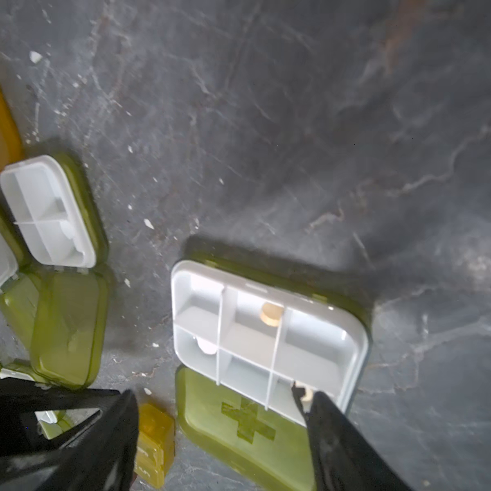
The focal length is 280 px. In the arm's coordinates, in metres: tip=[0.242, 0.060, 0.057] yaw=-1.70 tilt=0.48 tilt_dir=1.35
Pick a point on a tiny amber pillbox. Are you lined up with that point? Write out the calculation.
Tiny amber pillbox: pixel (155, 442)
Where the gripper would land: (268, 331)
Error right in the image ≈ -0.083 m
Error up in the image ≈ -0.132 m
Image right, in the arm's axes = (cos(yaw), sin(yaw)) = (cos(-1.70), sin(-1.70)) = (-0.129, -0.992)
Image up, in the arm's axes = (-sin(yaw), cos(yaw)) = (0.992, -0.129)
Move = error right × image right + error up × image up = -0.083 × (-0.129, -0.992) + (-0.132) × (0.992, -0.129) = (-0.120, 0.099) m
New position = tip + move = (0.242, 0.060) + (-0.120, 0.099) = (0.122, 0.159) m
Length of the move = √((-0.120)² + 0.099²) = 0.156 m
Lined up (within 0.02 m)? 0.156 ≥ 0.02, so no
